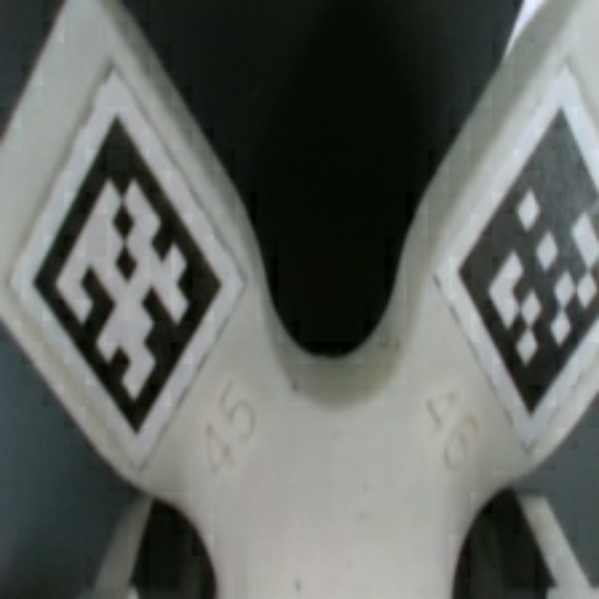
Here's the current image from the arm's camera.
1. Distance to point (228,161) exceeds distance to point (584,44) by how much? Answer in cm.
3.8
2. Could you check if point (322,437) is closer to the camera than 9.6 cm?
Yes
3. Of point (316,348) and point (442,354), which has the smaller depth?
point (442,354)
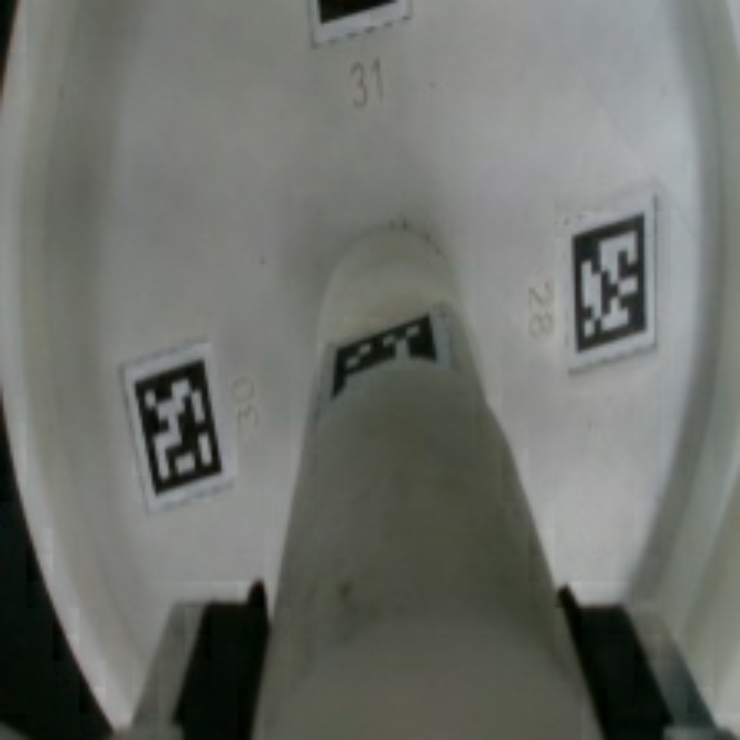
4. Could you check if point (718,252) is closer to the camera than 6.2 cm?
No
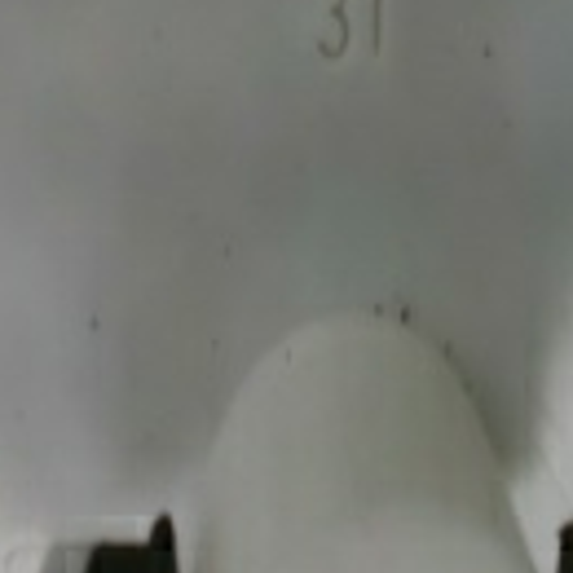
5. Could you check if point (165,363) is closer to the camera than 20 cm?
Yes
